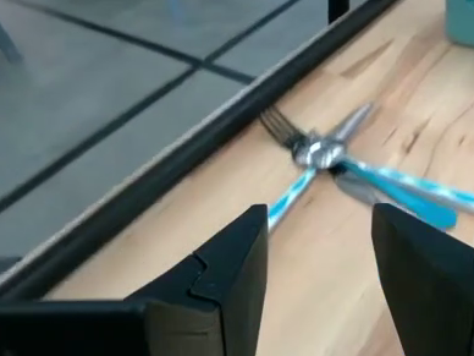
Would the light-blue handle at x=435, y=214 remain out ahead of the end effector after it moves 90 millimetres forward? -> Yes
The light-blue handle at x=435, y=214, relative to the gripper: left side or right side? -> Right
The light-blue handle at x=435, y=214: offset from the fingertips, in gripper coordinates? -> Right 102 millimetres, down 88 millimetres, forward 164 millimetres
